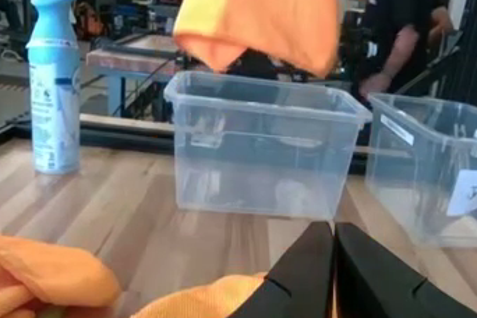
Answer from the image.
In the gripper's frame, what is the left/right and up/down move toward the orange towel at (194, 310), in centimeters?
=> Shift 8.2 cm left and 15.0 cm down.
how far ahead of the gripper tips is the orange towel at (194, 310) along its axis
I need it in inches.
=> The orange towel at (194, 310) is 6.7 in ahead.
